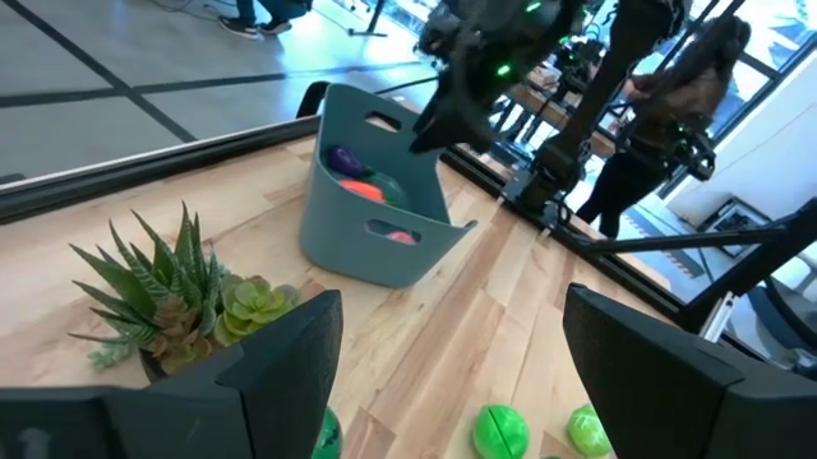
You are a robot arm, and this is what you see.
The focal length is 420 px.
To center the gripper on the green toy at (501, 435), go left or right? right
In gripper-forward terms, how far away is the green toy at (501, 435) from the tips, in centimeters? 17.9
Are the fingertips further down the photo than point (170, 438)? no
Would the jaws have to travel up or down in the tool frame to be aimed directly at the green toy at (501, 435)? down
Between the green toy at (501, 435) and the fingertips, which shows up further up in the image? the fingertips
